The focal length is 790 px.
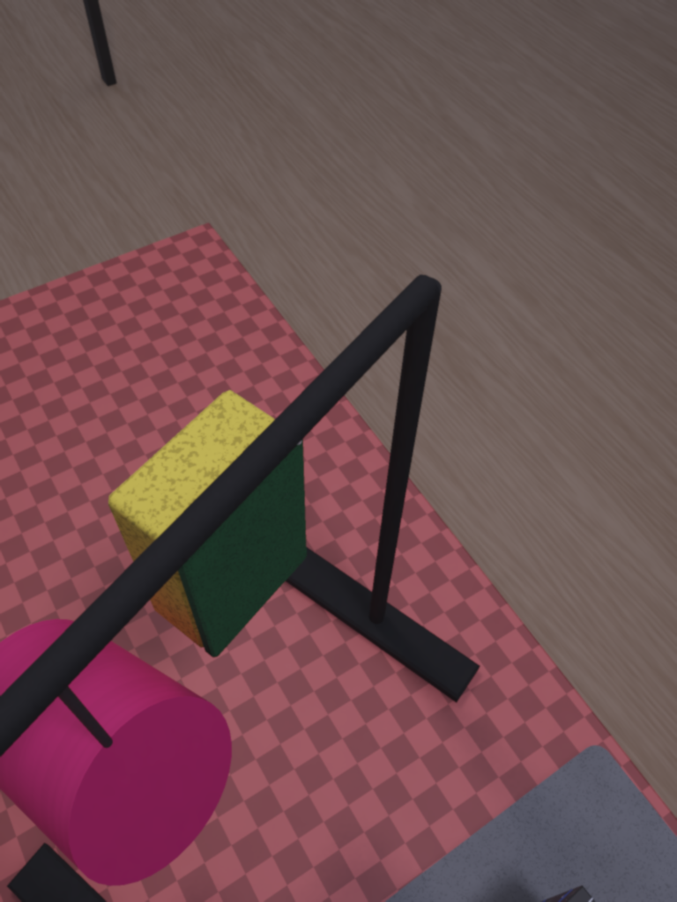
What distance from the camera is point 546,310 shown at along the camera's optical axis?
198.8cm

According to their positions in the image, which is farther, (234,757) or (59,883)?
(234,757)

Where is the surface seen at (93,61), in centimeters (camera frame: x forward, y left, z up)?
(258.1, 79.9, 127.3)

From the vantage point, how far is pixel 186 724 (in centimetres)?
30.4

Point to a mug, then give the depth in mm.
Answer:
[122,783], 286 mm

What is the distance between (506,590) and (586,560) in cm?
18.3

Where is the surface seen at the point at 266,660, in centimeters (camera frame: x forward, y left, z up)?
(57.2, 5.2, -15.1)

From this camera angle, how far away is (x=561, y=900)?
418 mm

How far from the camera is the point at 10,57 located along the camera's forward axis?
8.475 ft

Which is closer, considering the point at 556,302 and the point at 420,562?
the point at 420,562

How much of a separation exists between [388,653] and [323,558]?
0.09 meters

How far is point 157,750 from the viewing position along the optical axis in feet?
0.97

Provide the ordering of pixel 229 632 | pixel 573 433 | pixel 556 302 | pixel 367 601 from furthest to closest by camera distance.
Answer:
1. pixel 556 302
2. pixel 573 433
3. pixel 367 601
4. pixel 229 632

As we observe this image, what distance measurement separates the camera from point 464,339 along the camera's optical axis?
1.93 metres

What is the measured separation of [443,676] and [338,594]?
0.10 m

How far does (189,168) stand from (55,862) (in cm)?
210.2

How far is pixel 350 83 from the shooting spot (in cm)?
253.9

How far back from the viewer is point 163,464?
0.27 metres
